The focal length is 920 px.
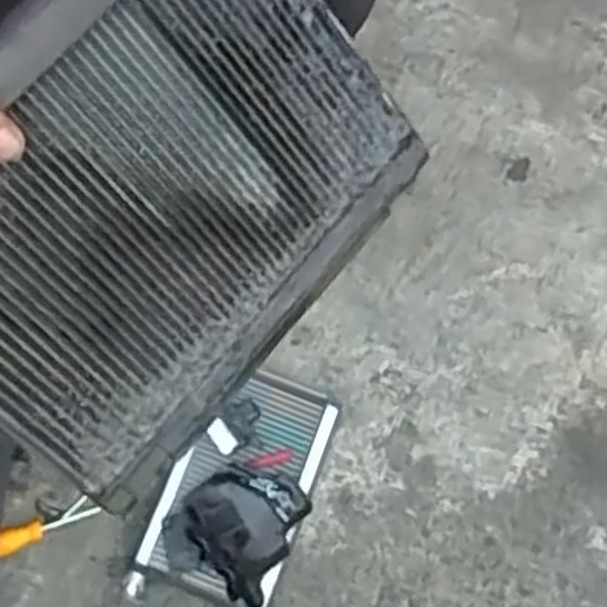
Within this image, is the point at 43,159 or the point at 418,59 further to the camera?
the point at 418,59

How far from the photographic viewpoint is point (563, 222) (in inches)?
46.83

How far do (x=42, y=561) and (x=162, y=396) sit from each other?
599 mm

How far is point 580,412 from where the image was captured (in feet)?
3.716

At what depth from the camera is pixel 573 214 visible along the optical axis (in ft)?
3.914

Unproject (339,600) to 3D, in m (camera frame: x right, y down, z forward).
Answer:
(0.040, 0.330, 1.039)

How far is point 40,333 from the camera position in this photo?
18.10 inches

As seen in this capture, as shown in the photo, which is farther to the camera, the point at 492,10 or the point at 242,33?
the point at 492,10

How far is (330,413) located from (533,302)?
0.302 metres

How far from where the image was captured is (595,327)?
3.824 ft

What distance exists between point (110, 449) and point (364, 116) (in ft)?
0.782

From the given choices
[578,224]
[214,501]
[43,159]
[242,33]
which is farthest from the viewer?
[578,224]

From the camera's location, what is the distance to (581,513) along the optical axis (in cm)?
109.7

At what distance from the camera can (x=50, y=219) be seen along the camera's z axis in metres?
0.452

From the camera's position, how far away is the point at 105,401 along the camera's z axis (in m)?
0.484

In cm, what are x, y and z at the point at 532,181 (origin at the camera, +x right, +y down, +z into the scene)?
(29.1, -15.7, 119.2)

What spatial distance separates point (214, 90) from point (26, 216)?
121 mm

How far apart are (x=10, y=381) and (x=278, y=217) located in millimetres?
171

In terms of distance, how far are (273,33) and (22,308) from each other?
0.653ft

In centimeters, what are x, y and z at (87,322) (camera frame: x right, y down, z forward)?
(-11.2, 1.0, 47.2)

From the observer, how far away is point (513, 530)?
3.548 ft

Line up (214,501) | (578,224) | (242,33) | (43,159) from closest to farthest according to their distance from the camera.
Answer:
(43,159) → (242,33) → (214,501) → (578,224)

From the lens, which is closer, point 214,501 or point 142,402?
point 142,402
